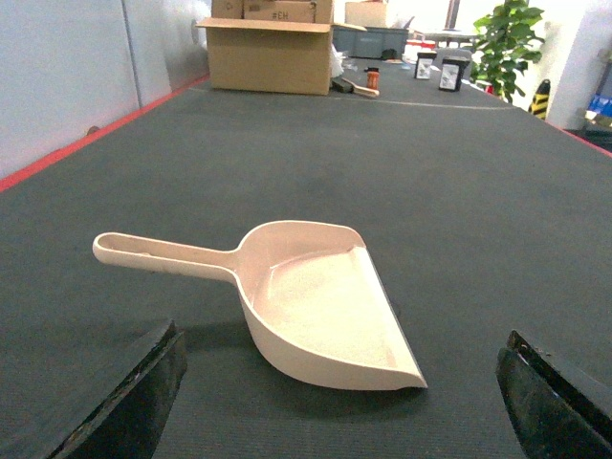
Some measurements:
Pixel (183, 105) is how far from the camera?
1.230 meters
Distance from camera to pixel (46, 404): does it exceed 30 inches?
no
